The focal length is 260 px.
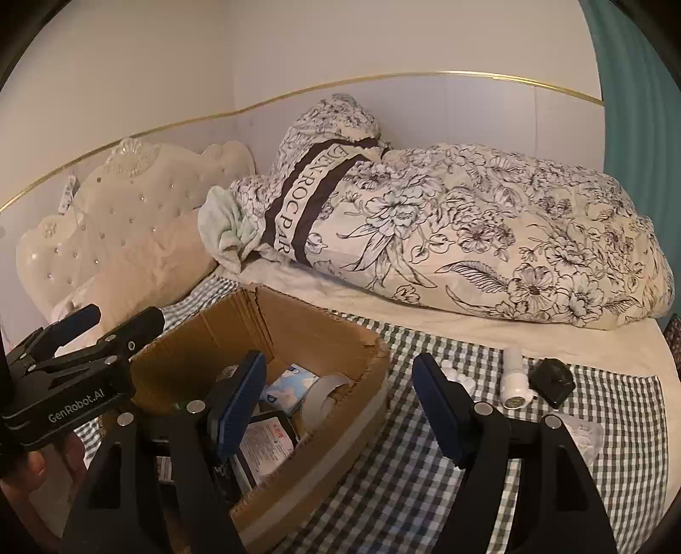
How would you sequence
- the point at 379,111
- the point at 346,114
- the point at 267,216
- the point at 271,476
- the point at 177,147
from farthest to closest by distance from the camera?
the point at 177,147, the point at 379,111, the point at 346,114, the point at 267,216, the point at 271,476

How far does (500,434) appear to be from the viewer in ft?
0.22

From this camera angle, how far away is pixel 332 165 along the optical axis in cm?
54.8

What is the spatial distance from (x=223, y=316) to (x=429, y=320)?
34.9 centimetres

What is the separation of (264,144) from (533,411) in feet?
5.86

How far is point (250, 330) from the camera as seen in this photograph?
0.37 meters

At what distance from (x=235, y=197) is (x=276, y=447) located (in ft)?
2.23

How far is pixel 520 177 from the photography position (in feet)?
1.63

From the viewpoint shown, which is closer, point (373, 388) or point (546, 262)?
point (373, 388)

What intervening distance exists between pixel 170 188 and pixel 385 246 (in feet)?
4.19

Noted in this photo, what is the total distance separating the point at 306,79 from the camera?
3.568 ft

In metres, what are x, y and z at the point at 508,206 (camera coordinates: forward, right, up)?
(0.475, 0.371, 0.175)

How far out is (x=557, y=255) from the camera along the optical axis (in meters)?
0.37

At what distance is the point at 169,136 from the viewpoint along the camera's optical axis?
1103 millimetres

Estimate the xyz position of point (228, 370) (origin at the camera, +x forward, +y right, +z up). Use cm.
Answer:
(34.5, -16.3, -12.3)

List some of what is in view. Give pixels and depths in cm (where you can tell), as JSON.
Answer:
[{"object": "floral duvet", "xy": [468, 239], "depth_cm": 42.1}, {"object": "tissue pack", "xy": [285, 390], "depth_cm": 33.6}, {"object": "clear pack", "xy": [588, 435]}, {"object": "white toy", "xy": [458, 375]}, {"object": "tape roll", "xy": [324, 394], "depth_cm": 30.9}, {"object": "white tube", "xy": [515, 377], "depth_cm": 28.6}]

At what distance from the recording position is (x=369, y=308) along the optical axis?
1.687 feet
